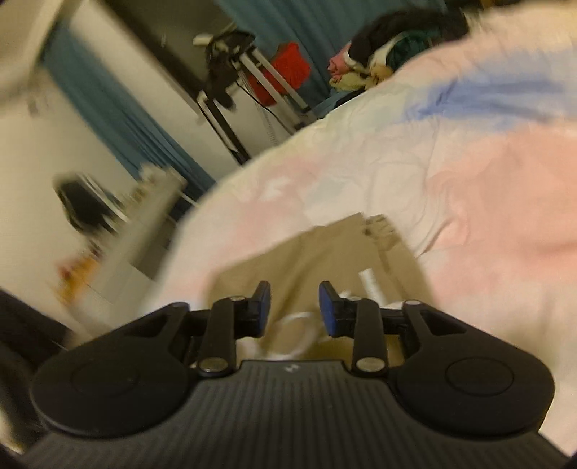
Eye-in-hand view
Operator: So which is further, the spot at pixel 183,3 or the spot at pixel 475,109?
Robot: The spot at pixel 183,3.
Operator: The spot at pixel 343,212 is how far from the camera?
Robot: 1.1 ft.
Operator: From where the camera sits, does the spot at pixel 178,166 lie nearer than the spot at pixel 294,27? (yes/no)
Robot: No.
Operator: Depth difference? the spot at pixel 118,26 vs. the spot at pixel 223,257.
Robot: 2.6 ft.
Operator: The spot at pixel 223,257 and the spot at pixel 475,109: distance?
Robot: 1.6 ft.
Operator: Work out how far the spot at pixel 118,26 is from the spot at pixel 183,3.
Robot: 1.8 ft.
